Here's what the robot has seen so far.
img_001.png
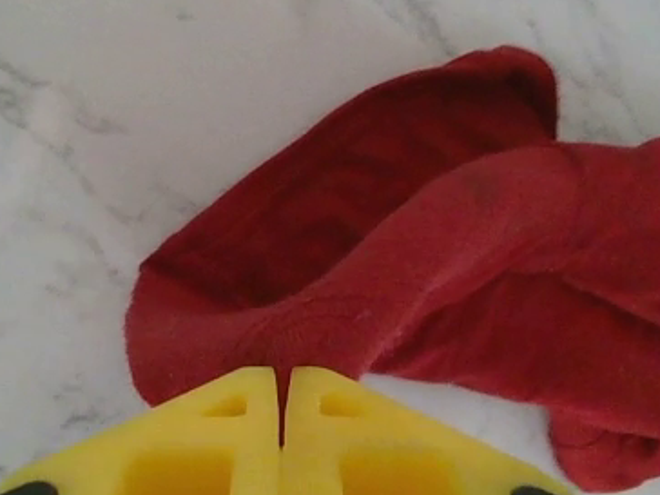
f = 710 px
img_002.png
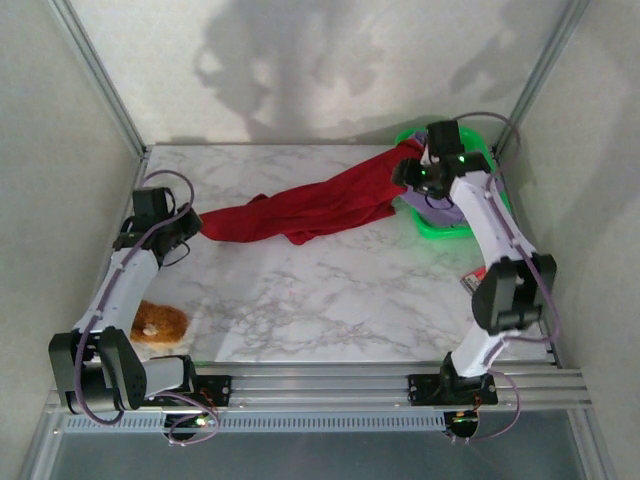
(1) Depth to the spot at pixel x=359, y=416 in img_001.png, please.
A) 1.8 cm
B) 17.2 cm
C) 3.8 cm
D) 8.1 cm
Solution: D
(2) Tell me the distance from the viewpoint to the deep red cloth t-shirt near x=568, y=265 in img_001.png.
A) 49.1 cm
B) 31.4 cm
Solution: B
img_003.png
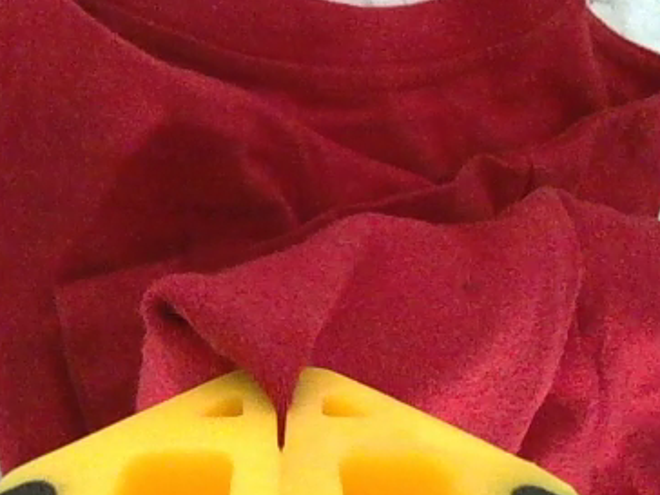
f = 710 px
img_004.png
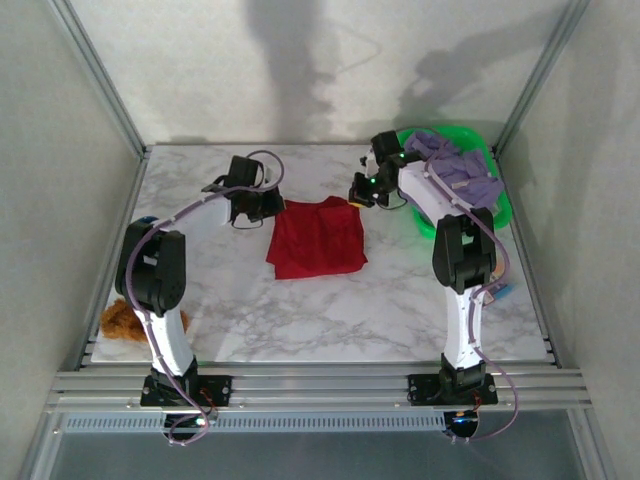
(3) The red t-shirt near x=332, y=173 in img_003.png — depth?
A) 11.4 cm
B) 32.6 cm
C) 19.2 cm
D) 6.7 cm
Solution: C
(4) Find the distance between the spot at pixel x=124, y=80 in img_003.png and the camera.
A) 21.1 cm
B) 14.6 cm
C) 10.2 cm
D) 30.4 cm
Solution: B
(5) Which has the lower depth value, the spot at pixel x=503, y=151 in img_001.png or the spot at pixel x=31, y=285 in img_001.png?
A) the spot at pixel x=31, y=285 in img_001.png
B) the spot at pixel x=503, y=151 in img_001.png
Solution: A
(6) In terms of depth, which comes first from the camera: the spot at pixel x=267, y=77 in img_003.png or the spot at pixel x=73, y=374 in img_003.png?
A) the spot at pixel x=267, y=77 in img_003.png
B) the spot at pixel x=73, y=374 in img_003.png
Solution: B
